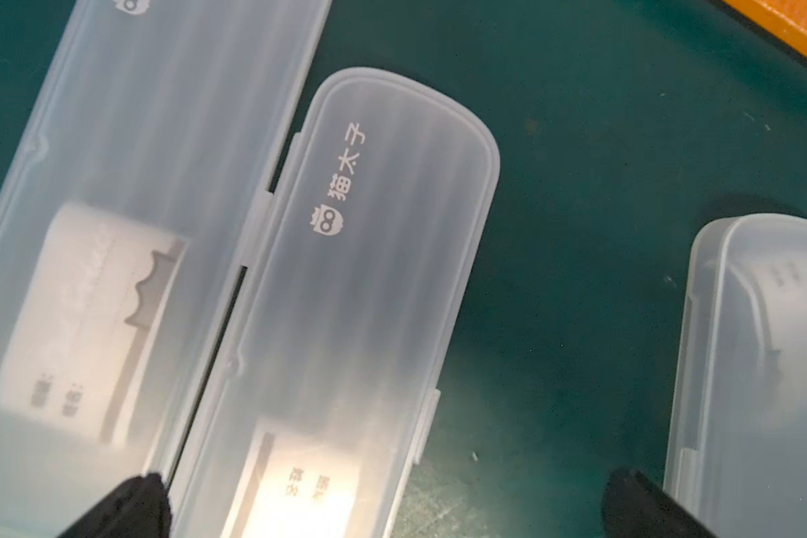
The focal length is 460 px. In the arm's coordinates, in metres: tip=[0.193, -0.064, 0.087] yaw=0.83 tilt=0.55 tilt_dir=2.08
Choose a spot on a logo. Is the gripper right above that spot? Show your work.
Logo: at (329, 220)
Spot straight below the gripper: (354, 376)
Gap right in the picture: about -0.009 m
Gap up in the picture: about 0.051 m
Picture right, in the arm's axes = (cos(yaw), sin(yaw)) = (cos(0.83), sin(0.83)) = (0.675, 0.738)
Picture up, in the arm's axes = (-sin(yaw), cos(yaw)) = (-0.738, 0.675)
Move = gap right * picture right + gap up * picture up = -0.009 * (0.675, 0.738) + 0.051 * (-0.738, 0.675) = (-0.044, 0.028) m
New position = tip + move = (0.193, -0.064) + (-0.044, 0.028) = (0.149, -0.036) m
Distance to move = sqrt((-0.044)^2 + 0.028^2) = 0.052 m
Lined up (within 0.02 m)? 0.052 >= 0.02, so no
